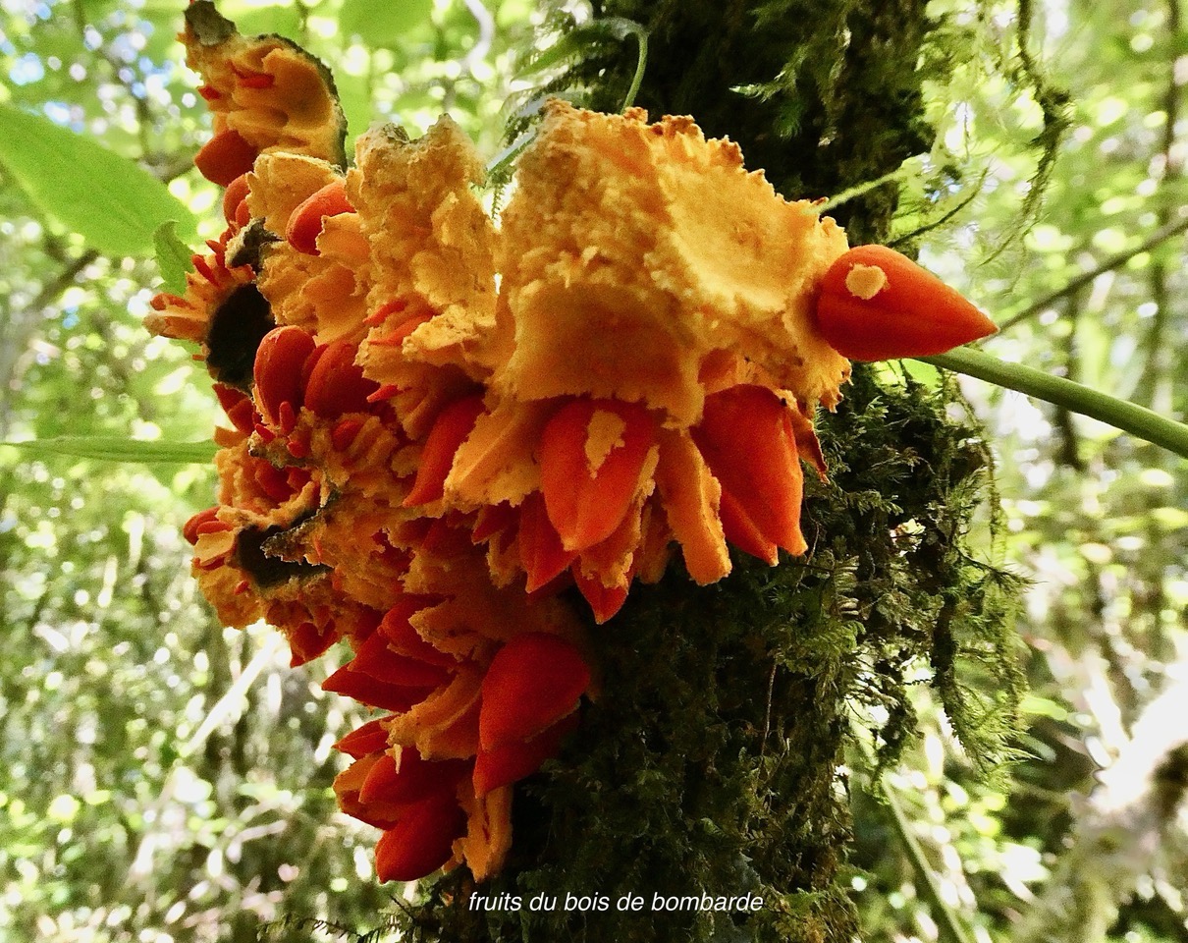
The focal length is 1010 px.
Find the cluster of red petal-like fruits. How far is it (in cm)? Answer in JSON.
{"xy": [368, 574], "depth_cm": 12.3}
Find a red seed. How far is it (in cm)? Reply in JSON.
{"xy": [892, 309], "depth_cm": 10.1}
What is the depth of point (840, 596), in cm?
13.2
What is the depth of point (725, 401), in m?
0.105
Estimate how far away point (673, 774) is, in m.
0.124
